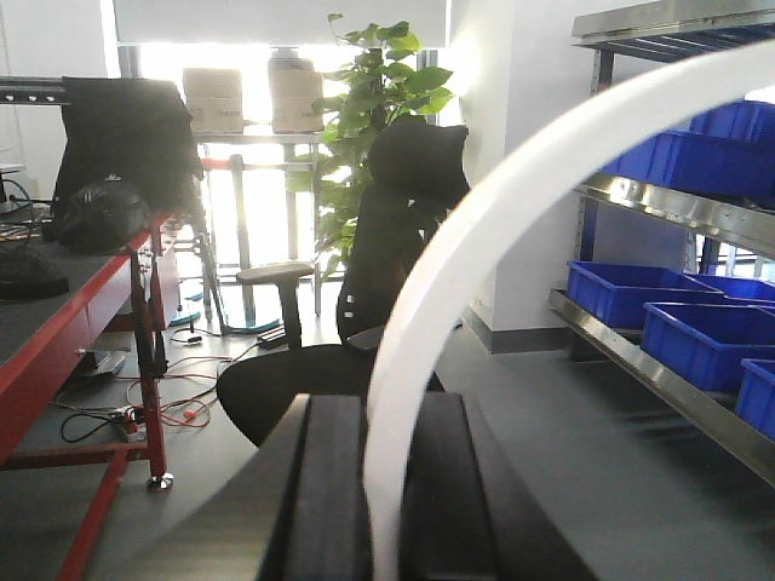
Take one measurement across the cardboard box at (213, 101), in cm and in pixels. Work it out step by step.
Real size ≈ 26.2 cm
Edge pixels: (213, 69), (213, 131)
Size in pixels = 131 − 69 = 62 px
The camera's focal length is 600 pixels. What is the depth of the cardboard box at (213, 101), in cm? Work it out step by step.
Depth = focal length × real size ÷ size in pixels = 600 × 26.2 ÷ 62 = 253.5 cm
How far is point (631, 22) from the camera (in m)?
1.866
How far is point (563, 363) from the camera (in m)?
2.576
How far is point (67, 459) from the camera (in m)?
1.739
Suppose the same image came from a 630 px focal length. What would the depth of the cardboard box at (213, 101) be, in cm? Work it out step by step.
Depth = focal length × real size ÷ size in pixels = 630 × 26.2 ÷ 62 = 266.2 cm
